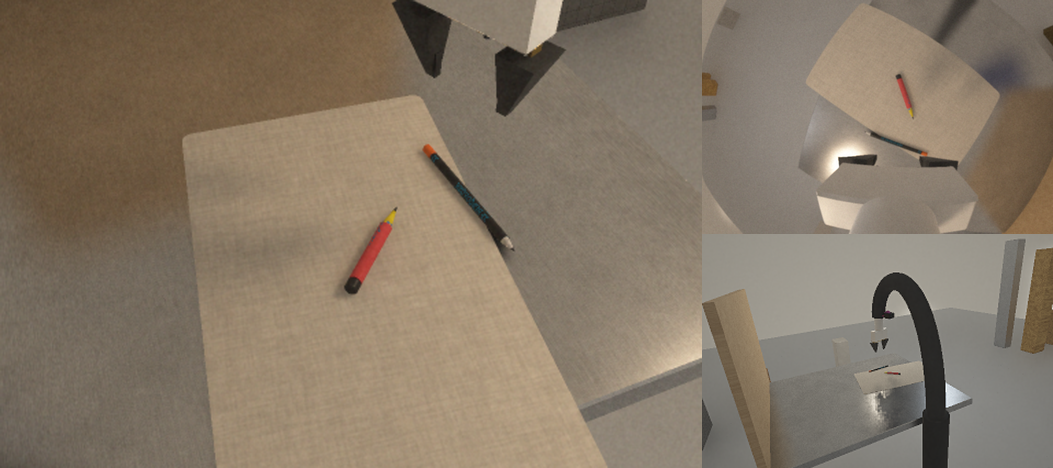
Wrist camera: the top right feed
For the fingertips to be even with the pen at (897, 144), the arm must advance 9.9cm.
